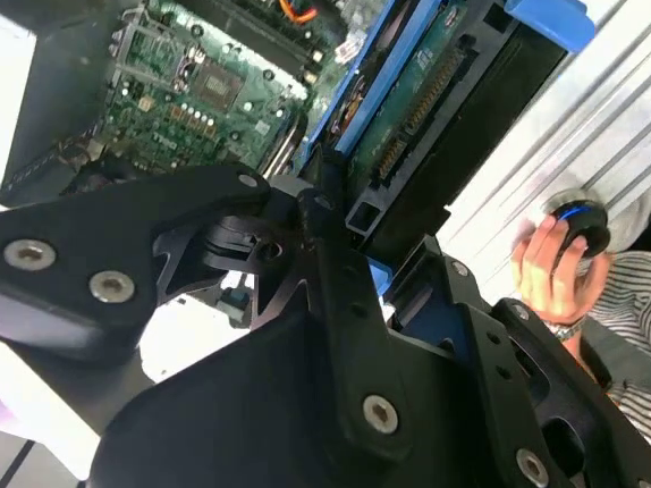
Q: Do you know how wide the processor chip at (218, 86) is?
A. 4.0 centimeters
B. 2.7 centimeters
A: A
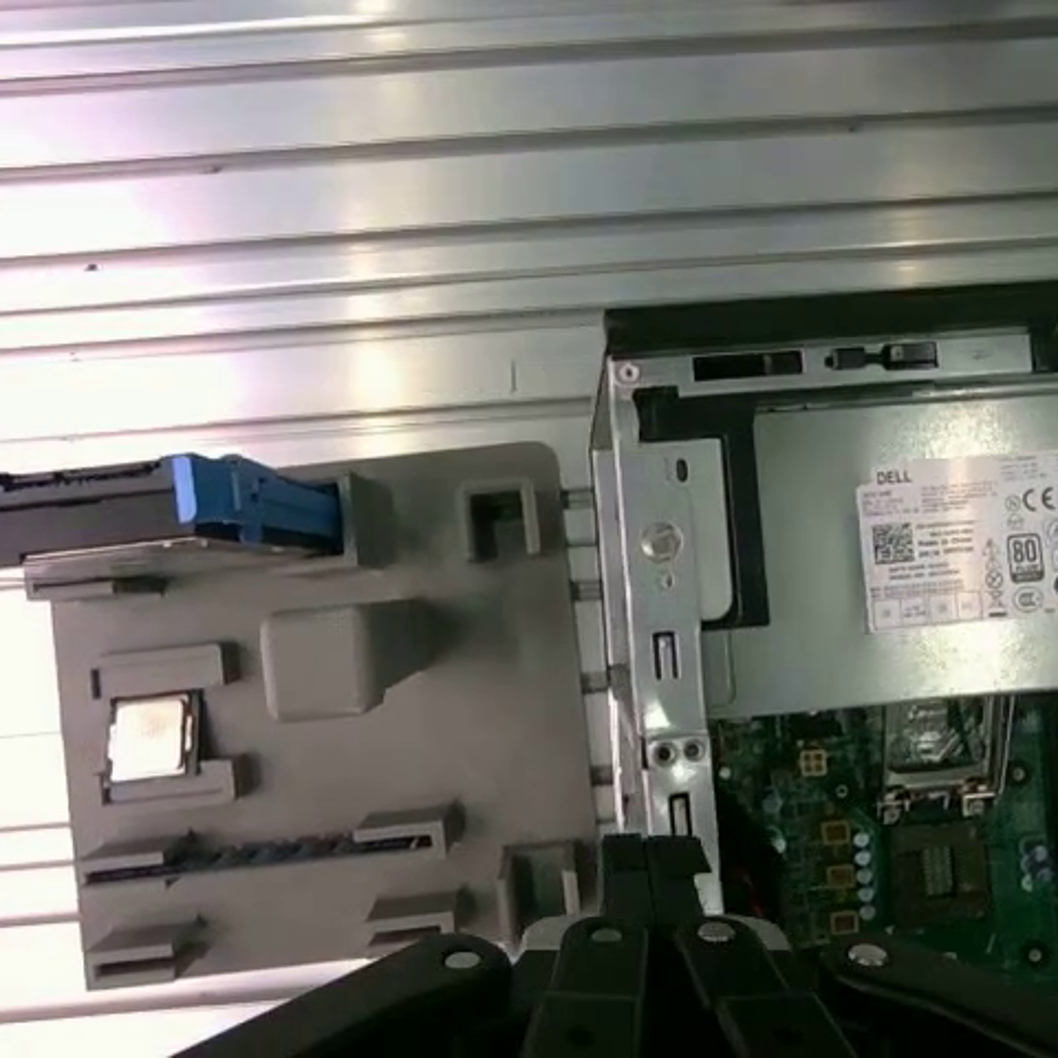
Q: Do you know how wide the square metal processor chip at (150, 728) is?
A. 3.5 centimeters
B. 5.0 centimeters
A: A
